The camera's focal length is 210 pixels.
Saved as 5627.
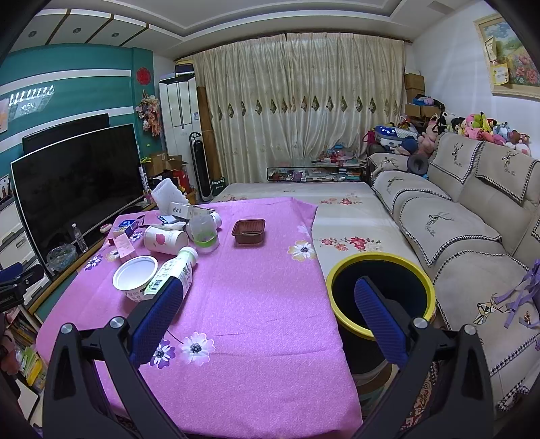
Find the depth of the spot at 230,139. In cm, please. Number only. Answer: 281.7
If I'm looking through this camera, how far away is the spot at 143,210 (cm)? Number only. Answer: 169.3
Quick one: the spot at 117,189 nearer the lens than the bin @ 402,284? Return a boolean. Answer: false
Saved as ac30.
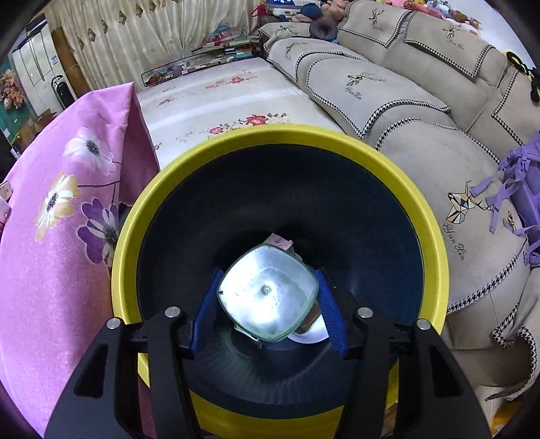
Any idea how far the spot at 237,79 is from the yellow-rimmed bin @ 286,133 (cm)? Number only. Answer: 155.6
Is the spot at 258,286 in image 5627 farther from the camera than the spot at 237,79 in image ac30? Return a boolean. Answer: false
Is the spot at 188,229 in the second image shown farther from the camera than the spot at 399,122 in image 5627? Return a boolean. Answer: false
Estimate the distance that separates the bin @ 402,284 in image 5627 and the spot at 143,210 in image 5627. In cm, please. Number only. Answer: 198.1
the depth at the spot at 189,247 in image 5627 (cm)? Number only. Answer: 38.0
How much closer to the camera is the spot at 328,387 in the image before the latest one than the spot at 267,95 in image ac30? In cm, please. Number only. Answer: 95.3
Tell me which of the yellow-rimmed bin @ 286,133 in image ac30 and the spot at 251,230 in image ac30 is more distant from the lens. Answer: spot at 251,230 in image ac30
